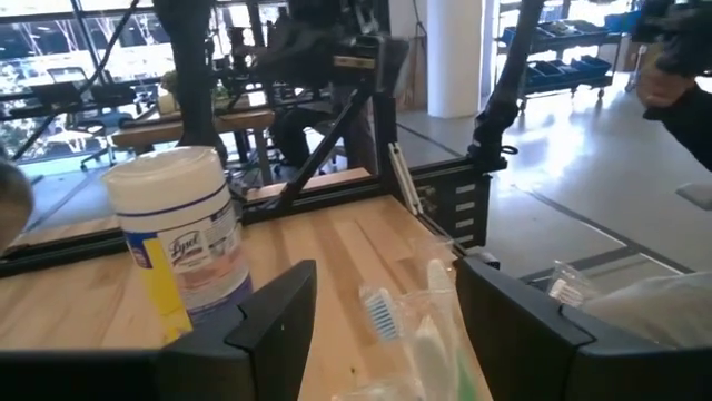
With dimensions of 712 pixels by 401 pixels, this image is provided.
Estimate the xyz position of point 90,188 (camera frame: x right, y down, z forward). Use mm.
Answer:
(-2744, -155, 3655)

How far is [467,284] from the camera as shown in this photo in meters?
0.098

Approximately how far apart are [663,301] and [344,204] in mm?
607

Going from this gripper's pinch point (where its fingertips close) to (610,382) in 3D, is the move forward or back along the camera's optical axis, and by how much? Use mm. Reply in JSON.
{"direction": "back", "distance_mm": 58}

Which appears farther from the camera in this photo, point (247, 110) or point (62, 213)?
point (62, 213)

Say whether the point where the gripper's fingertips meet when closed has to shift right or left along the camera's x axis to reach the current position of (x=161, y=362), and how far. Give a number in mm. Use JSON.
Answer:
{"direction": "left", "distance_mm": 29}

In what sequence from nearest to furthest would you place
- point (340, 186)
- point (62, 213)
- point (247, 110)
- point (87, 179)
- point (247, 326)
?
1. point (247, 326)
2. point (340, 186)
3. point (247, 110)
4. point (62, 213)
5. point (87, 179)

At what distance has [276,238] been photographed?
628mm

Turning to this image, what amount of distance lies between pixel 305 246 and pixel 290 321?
526 mm

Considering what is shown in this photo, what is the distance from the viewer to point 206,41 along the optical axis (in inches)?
21.19

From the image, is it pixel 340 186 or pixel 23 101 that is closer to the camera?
pixel 340 186

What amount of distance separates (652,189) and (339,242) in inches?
109.69

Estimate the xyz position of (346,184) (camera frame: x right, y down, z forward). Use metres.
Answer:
(-0.025, -0.042, 0.774)

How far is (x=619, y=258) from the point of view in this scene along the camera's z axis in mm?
1827

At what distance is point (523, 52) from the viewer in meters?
0.690

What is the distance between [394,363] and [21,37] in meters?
4.939

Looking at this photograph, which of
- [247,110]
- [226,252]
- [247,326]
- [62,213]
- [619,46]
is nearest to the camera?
[247,326]

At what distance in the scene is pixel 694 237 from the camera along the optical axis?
1.922m

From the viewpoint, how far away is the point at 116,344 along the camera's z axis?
0.428m

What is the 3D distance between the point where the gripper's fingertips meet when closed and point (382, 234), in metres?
0.496

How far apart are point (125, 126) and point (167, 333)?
188.6 cm

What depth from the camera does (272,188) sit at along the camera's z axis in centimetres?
81.5

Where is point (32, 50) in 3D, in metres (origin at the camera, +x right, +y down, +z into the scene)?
(-3.256, -1.532, 3.570)

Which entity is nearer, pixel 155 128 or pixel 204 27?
pixel 204 27

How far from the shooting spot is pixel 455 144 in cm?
364.5

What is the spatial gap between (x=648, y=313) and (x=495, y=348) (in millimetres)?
740

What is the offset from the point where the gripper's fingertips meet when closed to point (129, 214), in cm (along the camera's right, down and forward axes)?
(-21.6, -1.0, 21.2)
